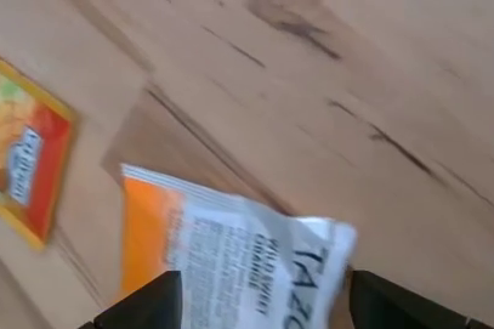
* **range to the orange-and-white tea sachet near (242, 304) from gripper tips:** 2.8 cm
